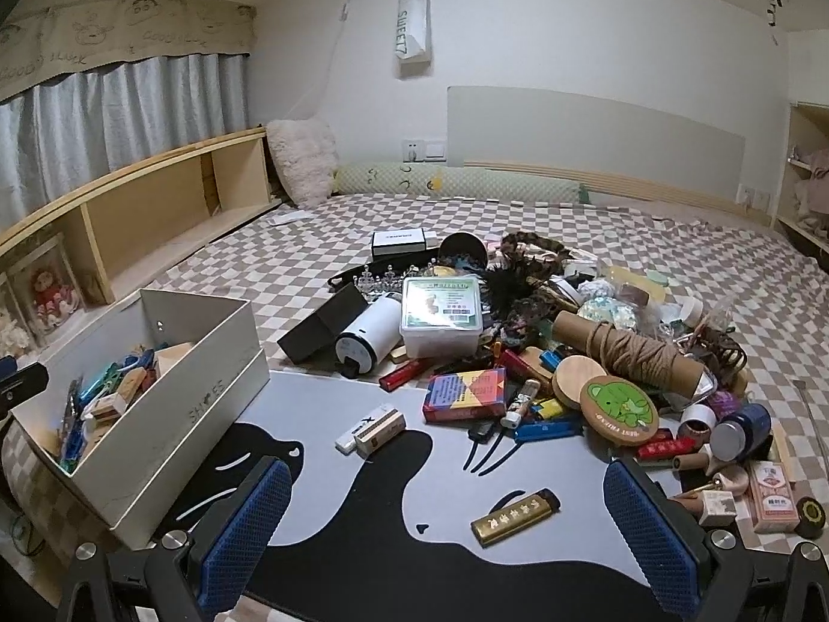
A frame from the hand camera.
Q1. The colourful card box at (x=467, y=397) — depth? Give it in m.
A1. 0.393m

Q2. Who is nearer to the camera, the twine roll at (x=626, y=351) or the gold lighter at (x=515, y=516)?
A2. the gold lighter

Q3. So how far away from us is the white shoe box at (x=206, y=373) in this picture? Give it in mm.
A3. 343mm

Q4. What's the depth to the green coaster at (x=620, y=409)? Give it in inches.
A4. 14.4in

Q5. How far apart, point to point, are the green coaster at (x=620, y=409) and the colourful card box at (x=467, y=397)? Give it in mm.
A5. 167mm

